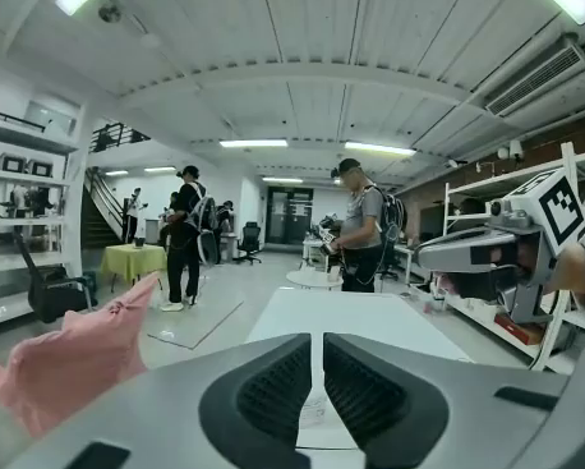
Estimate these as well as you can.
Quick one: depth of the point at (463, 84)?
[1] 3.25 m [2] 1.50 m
2
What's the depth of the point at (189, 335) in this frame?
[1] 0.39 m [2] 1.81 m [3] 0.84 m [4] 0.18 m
2
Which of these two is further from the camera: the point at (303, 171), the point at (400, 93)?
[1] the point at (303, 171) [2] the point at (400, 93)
1
